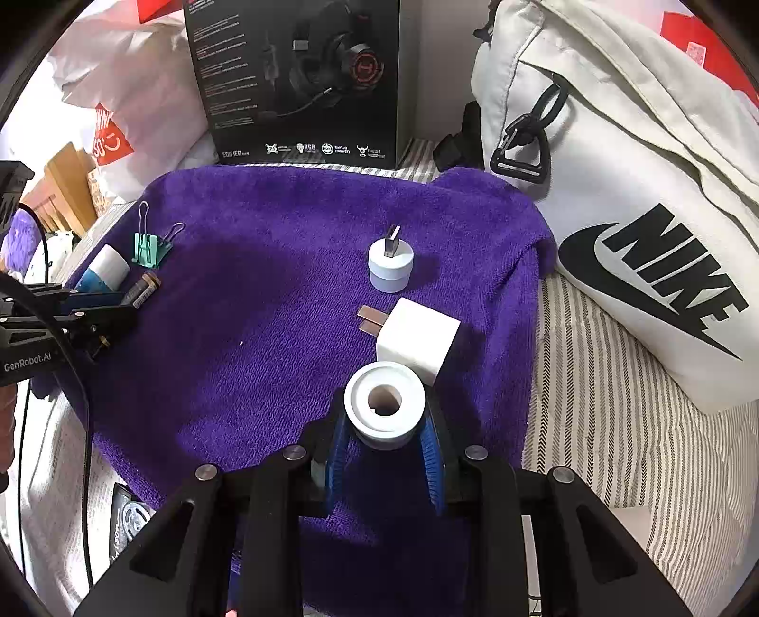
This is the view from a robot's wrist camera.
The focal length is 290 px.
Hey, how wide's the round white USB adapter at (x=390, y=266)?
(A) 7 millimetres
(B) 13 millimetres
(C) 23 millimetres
C
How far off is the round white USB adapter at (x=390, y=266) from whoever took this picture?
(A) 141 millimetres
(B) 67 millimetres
A
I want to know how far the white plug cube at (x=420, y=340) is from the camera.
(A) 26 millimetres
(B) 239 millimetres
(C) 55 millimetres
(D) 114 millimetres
D
